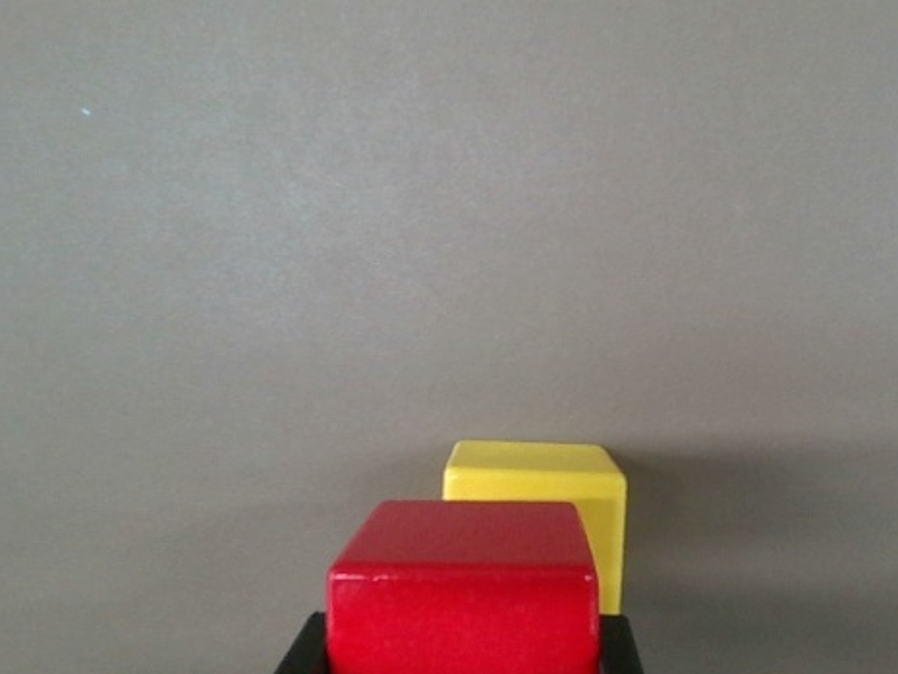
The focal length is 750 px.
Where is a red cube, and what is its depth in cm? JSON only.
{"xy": [462, 657], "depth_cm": 13.7}
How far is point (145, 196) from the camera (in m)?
0.241
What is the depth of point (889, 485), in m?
0.253
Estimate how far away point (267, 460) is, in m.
0.249
